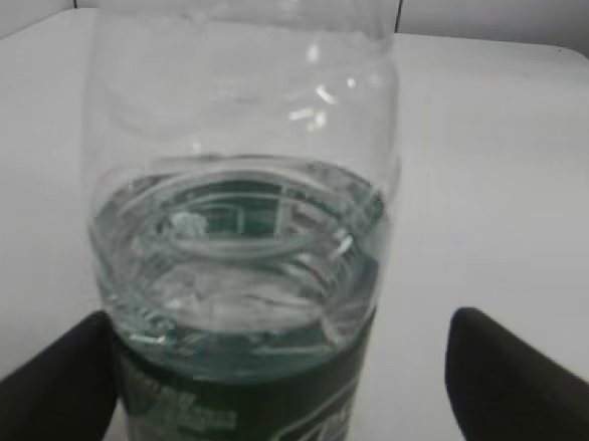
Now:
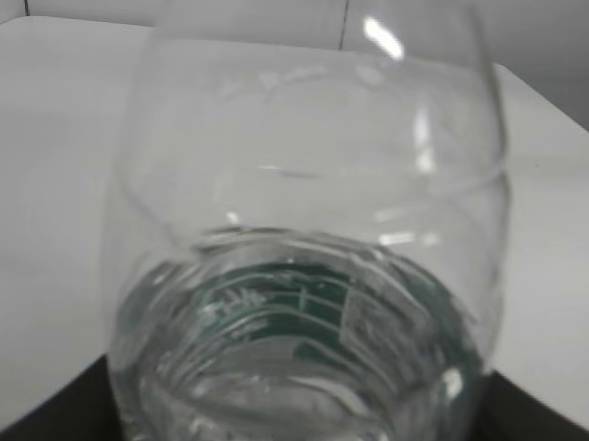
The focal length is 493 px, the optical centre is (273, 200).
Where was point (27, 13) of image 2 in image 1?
[75, 6]
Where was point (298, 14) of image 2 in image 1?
out of view
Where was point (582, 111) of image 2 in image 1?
out of view
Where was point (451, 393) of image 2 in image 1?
on the gripper
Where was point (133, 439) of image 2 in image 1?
on the gripper
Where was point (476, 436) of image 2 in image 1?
on the gripper
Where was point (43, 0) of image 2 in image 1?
out of view
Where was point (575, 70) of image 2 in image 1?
out of view
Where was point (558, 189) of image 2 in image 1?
out of view
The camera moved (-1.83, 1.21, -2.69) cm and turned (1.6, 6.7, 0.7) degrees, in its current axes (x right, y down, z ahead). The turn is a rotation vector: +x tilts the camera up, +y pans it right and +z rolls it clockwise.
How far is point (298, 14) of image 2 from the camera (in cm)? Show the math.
In image 1: out of view, so can't triangulate
Depth by eye: about 63.0 cm
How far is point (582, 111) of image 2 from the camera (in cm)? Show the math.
In image 1: out of view, so can't triangulate
Depth by eye: about 66.8 cm
